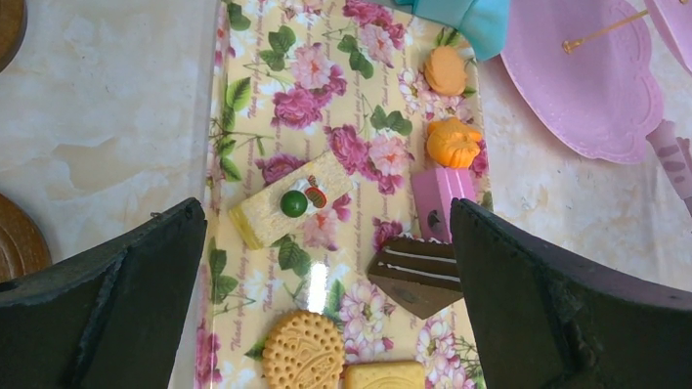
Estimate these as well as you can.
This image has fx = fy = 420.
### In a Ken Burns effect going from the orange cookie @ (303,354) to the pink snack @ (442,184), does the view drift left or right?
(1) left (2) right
2

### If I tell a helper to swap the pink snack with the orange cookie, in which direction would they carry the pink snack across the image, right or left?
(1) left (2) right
1

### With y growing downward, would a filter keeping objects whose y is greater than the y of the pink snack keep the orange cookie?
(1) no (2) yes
2

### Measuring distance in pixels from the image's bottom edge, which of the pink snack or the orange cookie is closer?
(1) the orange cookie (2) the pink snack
1

